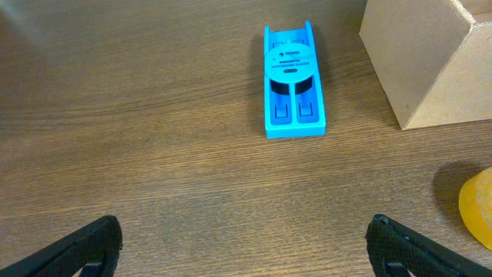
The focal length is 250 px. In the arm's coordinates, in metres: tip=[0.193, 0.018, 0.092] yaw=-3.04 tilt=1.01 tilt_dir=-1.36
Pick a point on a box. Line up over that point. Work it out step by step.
Box: pixel (426, 37)
Going straight down, the gripper lands at: (270, 257)
Error right in the image ≈ 0.117 m
Error up in the image ≈ 0.123 m
Image right, in the arm's axes = (cos(yaw), sin(yaw)) = (cos(-3.04), sin(-3.04)) = (-0.995, -0.101)
Image up, in the arm's axes = (-sin(yaw), cos(yaw)) = (0.101, -0.995)
Move = error right × image right + error up × image up = 0.117 × (-0.995, -0.101) + 0.123 × (0.101, -0.995) = (-0.104, -0.134) m
Target = tip + move = (0.193, 0.018) + (-0.104, -0.134) = (0.089, -0.116) m
Distance to move = √((-0.104)² + (-0.134)²) = 0.170 m
Already lined up (within 0.02 m)? 0.170 ≥ 0.02, so no
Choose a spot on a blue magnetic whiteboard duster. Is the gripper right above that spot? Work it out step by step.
Blue magnetic whiteboard duster: pixel (294, 106)
Going straight down, the gripper lands at: (270, 257)
Error right in the image ≈ 0.029 m
Error up in the image ≈ 0.119 m
Image right, in the arm's axes = (cos(yaw), sin(yaw)) = (cos(-3.04), sin(-3.04)) = (-0.995, -0.101)
Image up, in the arm's axes = (-sin(yaw), cos(yaw)) = (0.101, -0.995)
Move = error right × image right + error up × image up = 0.029 × (-0.995, -0.101) + 0.119 × (0.101, -0.995) = (-0.017, -0.121) m
Target = tip + move = (0.193, 0.018) + (-0.017, -0.121) = (0.176, -0.103) m
Distance to move = √((-0.017)² + (-0.121)²) = 0.122 m
Lined up (within 0.02 m)? 0.122 ≥ 0.02, so no
